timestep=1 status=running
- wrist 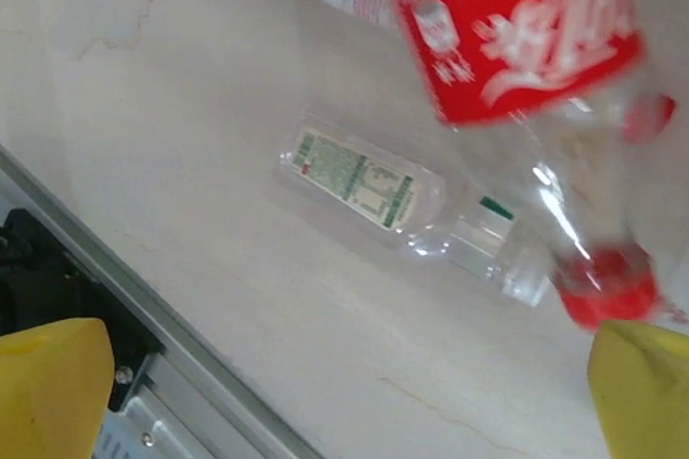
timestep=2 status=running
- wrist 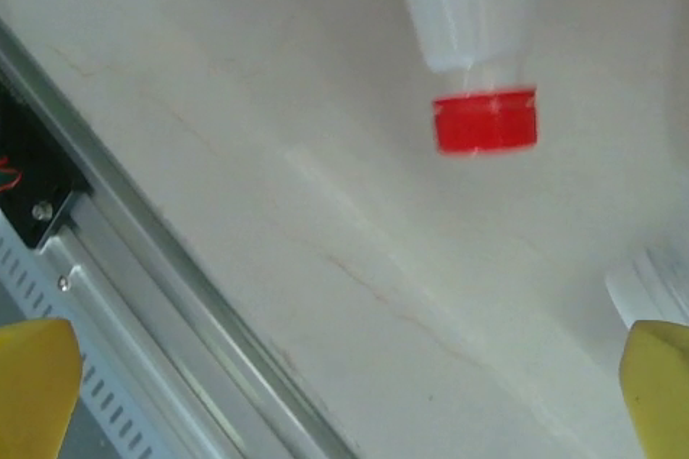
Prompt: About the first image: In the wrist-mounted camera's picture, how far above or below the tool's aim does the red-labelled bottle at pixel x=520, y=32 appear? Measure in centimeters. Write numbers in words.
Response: Up: three centimetres.

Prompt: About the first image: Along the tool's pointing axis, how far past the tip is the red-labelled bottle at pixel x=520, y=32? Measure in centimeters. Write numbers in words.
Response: Seven centimetres.

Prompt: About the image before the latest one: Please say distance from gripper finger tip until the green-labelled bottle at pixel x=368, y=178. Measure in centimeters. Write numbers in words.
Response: Twenty-one centimetres.

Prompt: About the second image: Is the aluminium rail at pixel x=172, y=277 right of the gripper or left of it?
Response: Left.

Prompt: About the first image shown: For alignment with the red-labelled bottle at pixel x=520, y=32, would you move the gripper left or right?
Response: Right.

